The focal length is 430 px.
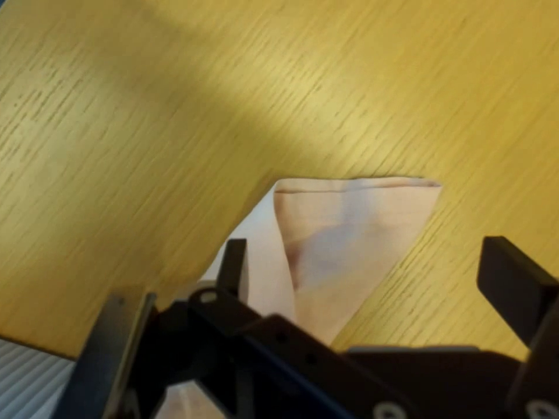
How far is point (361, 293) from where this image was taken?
25.7 centimetres

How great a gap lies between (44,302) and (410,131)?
236 millimetres

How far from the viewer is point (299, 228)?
251 mm

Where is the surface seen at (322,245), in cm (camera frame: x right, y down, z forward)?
(2.6, 2.2, 25.3)

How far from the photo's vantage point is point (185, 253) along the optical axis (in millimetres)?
252

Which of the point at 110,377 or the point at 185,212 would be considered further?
the point at 185,212

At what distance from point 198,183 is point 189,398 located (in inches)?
4.95

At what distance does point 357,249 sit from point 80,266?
16.2 centimetres

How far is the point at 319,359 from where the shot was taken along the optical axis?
0.279 ft

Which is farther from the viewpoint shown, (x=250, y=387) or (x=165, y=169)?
(x=165, y=169)

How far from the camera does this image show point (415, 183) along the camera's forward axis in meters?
0.251

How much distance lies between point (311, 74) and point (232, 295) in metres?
0.164

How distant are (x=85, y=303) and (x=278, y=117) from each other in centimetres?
15.6

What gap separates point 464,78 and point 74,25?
22.1 cm

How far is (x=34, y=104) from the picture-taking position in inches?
9.49

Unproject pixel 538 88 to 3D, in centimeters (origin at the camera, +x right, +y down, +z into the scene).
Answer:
(15.3, -7.2, 24.8)

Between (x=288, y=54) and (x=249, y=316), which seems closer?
(x=249, y=316)

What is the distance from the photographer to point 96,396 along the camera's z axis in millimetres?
82

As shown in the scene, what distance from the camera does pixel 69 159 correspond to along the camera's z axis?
0.244 m

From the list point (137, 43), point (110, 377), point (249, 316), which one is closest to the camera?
point (110, 377)

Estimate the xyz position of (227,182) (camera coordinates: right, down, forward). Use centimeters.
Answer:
(-3.0, -1.6, 24.7)

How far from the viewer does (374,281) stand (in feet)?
0.842

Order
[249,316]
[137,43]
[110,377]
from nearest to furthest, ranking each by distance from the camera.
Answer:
[110,377] < [249,316] < [137,43]
